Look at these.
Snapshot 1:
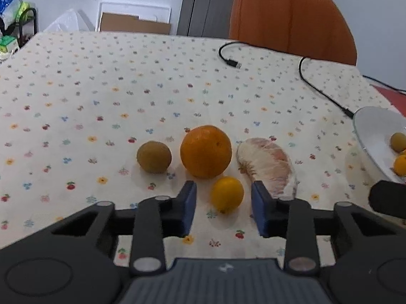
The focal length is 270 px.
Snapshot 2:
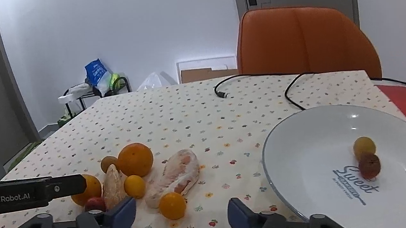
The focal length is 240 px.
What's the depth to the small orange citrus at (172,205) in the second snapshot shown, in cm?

Approximately 21.2 centimeters.

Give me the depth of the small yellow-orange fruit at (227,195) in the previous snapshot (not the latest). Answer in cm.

Approximately 18.2 centimeters.

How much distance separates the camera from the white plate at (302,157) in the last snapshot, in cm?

Approximately 23.2 centimeters.

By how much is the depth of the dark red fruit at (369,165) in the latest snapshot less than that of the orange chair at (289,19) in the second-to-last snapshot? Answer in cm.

50.0 centimeters.

